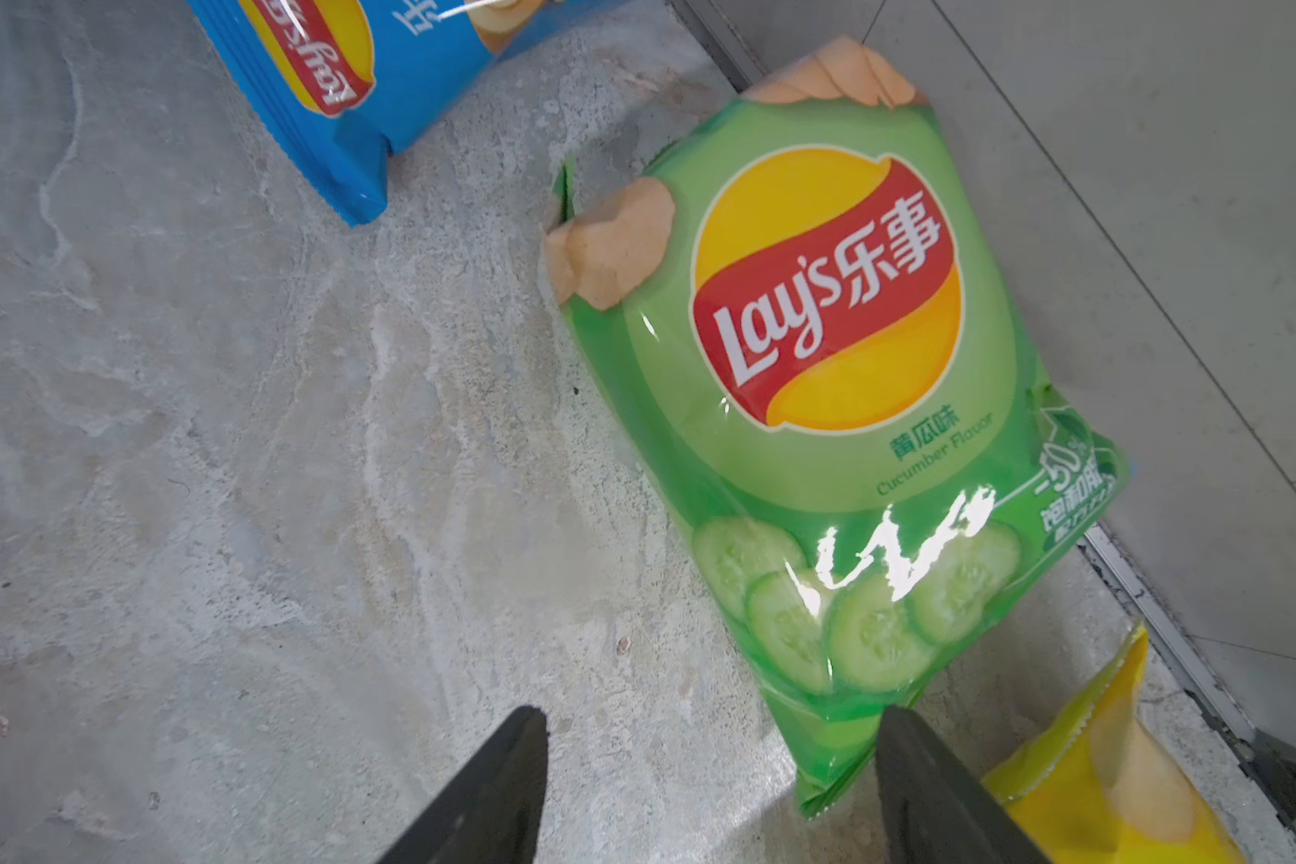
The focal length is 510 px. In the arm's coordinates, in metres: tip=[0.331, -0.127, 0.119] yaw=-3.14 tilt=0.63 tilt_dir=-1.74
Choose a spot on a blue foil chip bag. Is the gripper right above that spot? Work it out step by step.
Blue foil chip bag: pixel (358, 70)
Going straight down, the gripper lands at: (679, 620)
Gap right in the picture ~ -0.105 m
Gap up in the picture ~ 0.160 m
Picture right, in the arm's axes = (cos(yaw), sin(yaw)) = (cos(-3.14), sin(-3.14)) = (-1.000, -0.002)
Picture up, in the arm's axes = (-sin(yaw), cos(yaw)) = (0.002, -1.000)
Move = gap right * picture right + gap up * picture up = -0.105 * (-1.000, -0.002) + 0.160 * (0.002, -1.000) = (0.105, -0.160) m
Goal = tip + move = (0.331, -0.127) + (0.105, -0.160) = (0.436, -0.287) m
Length of the move = sqrt(0.105**2 + (-0.160)**2) = 0.191 m
Lined up (within 0.02 m)? 0.191 >= 0.02, so no
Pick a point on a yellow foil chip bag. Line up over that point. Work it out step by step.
Yellow foil chip bag: pixel (1112, 775)
Going straight down, the gripper lands at: (679, 620)
Gap right in the picture ~ 0.134 m
Gap up in the picture ~ -0.036 m
Picture right, in the arm's axes = (cos(yaw), sin(yaw)) = (cos(-3.14), sin(-3.14)) = (-1.000, -0.002)
Picture up, in the arm's axes = (-sin(yaw), cos(yaw)) = (0.002, -1.000)
Move = gap right * picture right + gap up * picture up = 0.134 * (-1.000, -0.002) + (-0.036) * (0.002, -1.000) = (-0.134, 0.036) m
Goal = tip + move = (0.331, -0.127) + (-0.134, 0.036) = (0.197, -0.091) m
Length of the move = sqrt((-0.134)**2 + 0.036**2) = 0.139 m
Lined up already (within 0.02 m)? 0.139 >= 0.02, so no
